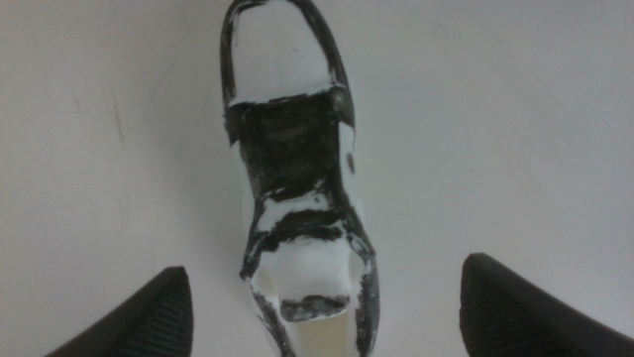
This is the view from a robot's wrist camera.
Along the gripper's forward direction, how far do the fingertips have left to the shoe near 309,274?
2.3 cm.

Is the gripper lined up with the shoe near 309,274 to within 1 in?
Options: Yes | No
Yes

